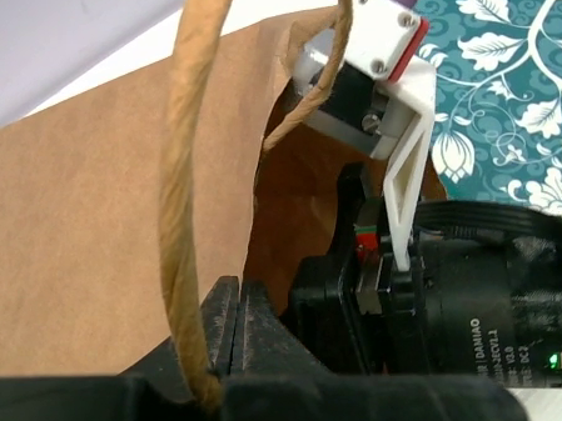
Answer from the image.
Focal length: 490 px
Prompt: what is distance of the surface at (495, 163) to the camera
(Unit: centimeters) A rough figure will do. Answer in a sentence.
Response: The surface at (495, 163) sits 41 cm from the camera.

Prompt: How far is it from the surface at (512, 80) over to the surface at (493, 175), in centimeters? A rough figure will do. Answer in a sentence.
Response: A straight line from the surface at (512, 80) to the surface at (493, 175) would be 10 cm long.

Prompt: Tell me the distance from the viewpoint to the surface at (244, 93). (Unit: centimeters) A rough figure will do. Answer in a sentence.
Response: Along the camera's viewing axis, the surface at (244, 93) is 17 cm out.

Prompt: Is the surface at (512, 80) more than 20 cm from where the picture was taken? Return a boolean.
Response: true

